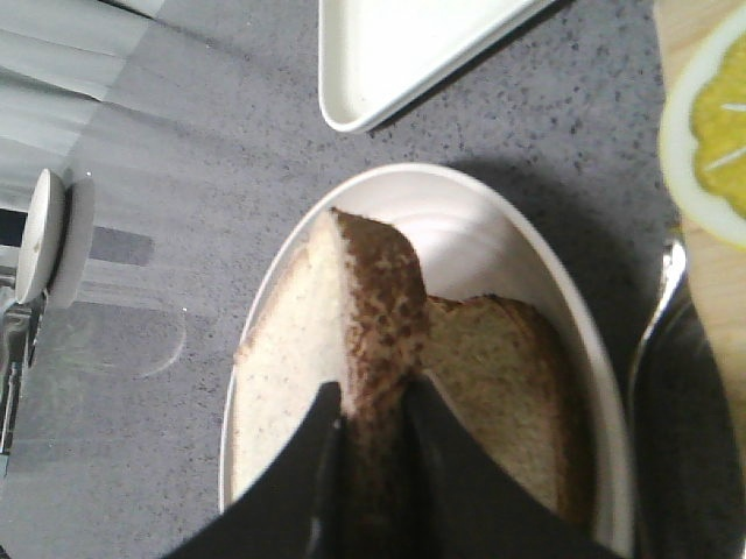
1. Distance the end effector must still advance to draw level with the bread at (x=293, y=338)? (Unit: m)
0.034 m.
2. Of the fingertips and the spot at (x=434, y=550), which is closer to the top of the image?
The fingertips.
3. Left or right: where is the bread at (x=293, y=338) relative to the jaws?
Left.
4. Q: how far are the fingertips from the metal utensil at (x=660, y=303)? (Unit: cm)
7.3 cm.
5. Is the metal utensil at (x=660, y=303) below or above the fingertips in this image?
Above.
